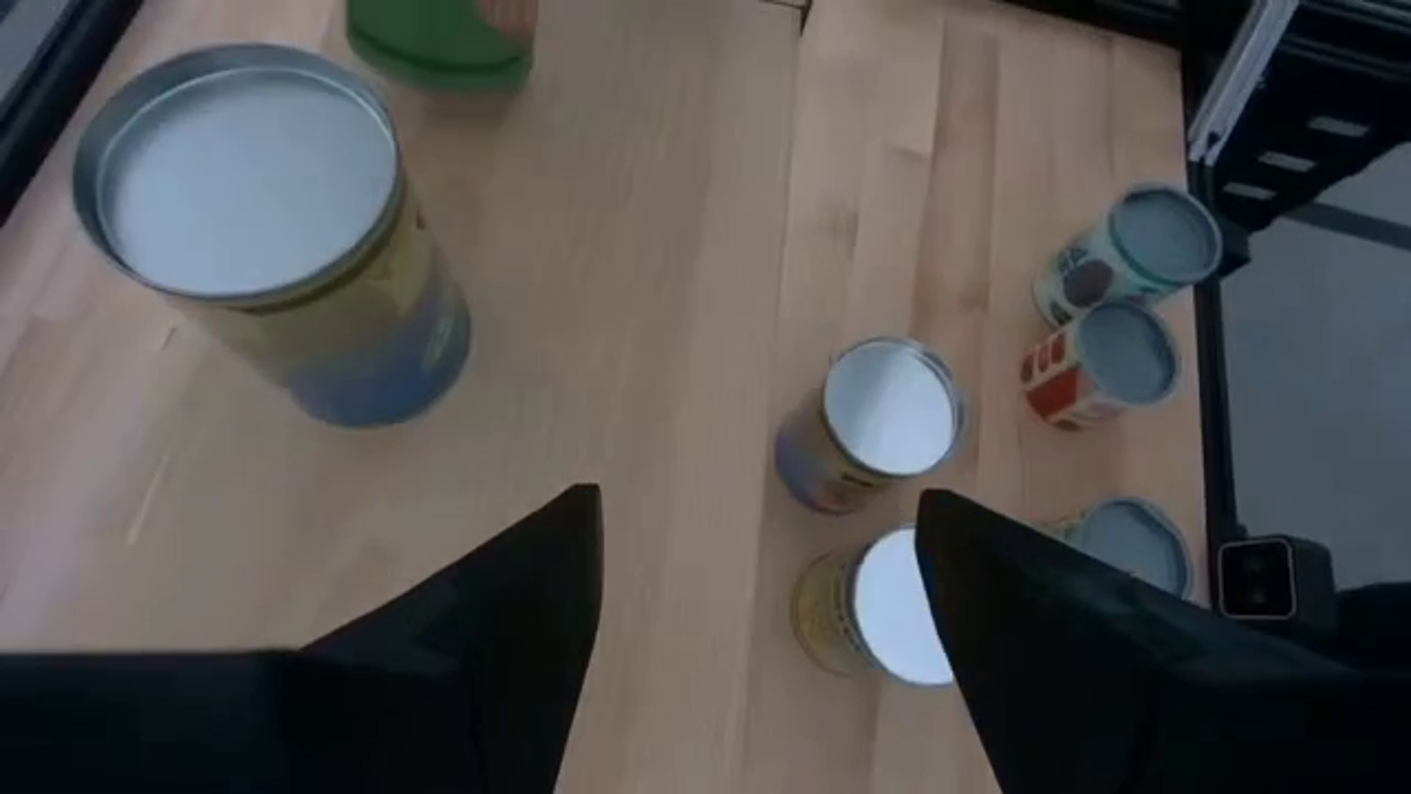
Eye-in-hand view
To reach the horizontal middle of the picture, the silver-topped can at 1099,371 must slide left.
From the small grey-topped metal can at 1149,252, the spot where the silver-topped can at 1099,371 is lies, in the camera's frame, 1.1 in left, 2.6 in down and 0.0 in back.
